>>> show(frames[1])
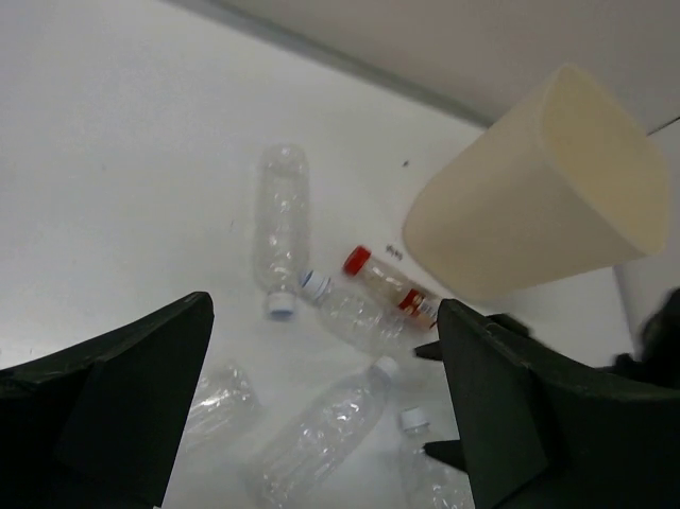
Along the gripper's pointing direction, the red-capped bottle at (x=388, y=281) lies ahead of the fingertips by 23.8 cm.
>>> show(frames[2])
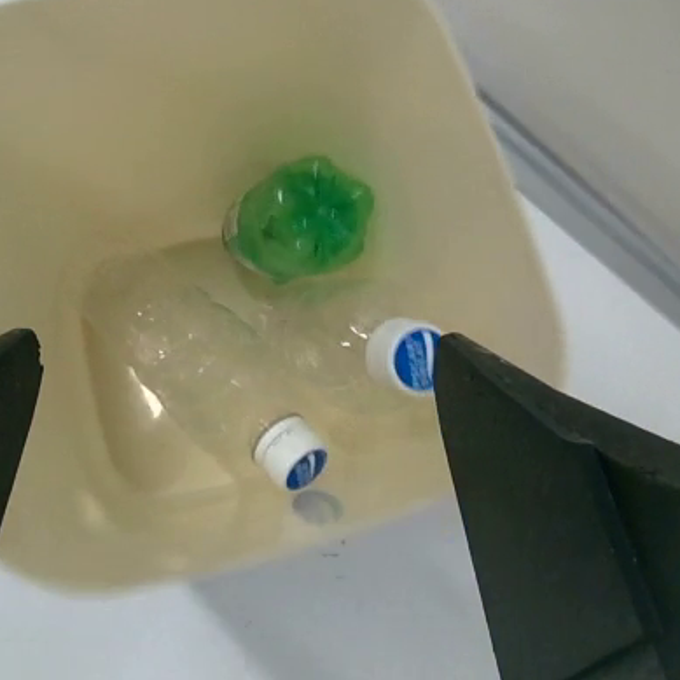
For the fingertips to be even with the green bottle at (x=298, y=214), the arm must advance 16.5 cm.
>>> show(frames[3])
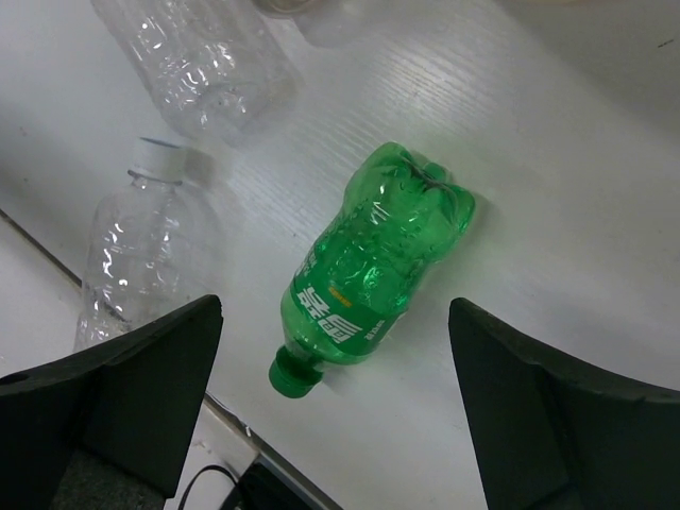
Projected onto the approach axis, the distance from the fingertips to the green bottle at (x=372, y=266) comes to 4.2 cm.
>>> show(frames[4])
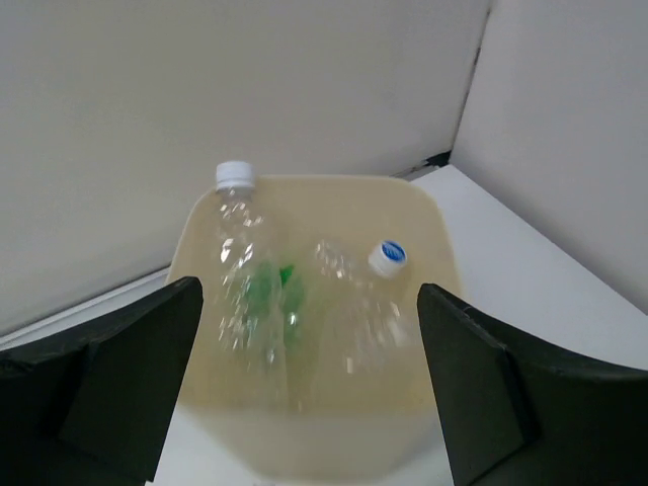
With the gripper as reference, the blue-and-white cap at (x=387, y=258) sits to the right.
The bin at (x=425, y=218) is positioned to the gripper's right.
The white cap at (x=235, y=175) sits 21.5 cm from the gripper's fingertips.
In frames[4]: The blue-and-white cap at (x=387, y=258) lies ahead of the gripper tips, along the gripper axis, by 14.1 cm.
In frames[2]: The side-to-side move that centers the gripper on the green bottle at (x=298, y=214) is 2.4 cm right.
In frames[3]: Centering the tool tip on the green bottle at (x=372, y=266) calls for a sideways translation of 1.6 cm right.
